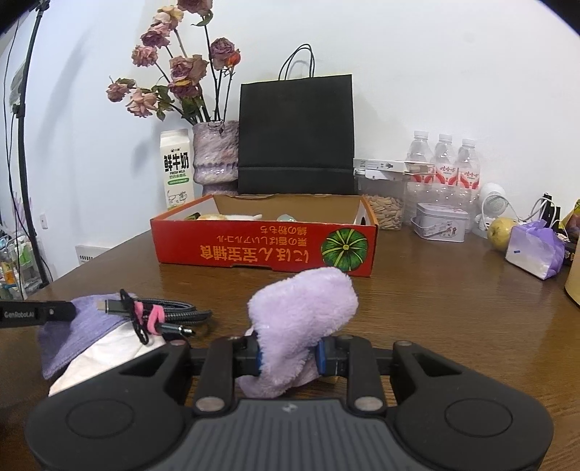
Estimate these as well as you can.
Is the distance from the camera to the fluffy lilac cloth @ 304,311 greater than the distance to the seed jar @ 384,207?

no

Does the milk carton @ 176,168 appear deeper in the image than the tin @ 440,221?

yes

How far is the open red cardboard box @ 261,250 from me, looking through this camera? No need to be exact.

35cm

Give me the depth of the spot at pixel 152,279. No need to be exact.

34cm

